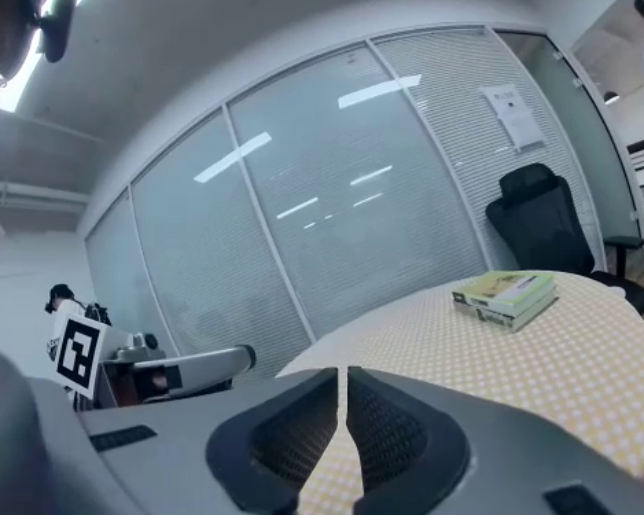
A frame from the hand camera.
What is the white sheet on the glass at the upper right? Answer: It looks like a paper notice stuck to the glass.
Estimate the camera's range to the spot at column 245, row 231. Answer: about 48.3 inches
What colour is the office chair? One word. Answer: Black
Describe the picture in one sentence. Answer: A gripper's dark fingers point over a checked tablecloth with a small stack of books or boxes on it, in an office with a glass partition, a chair and a person in a cap at the left.
